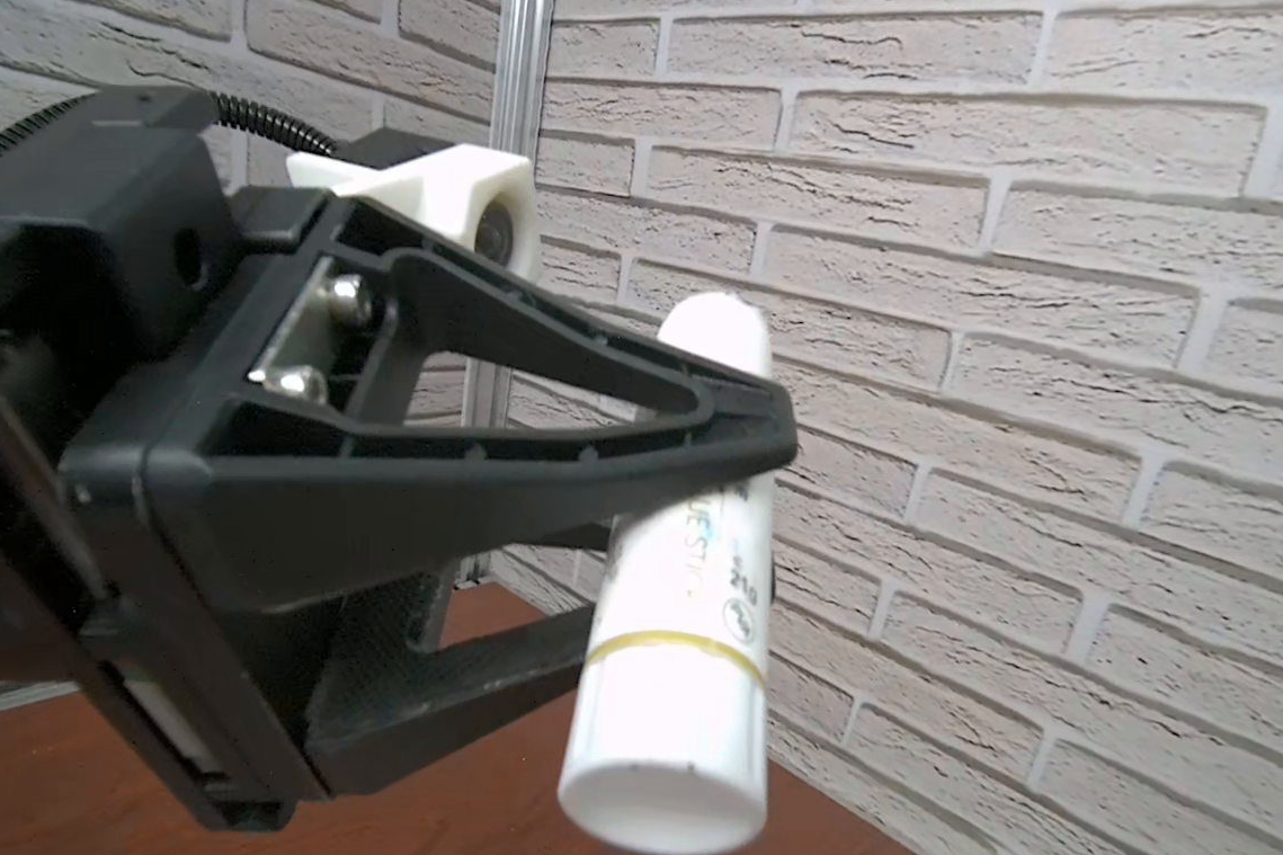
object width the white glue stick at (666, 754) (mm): 23
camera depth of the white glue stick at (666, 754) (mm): 84
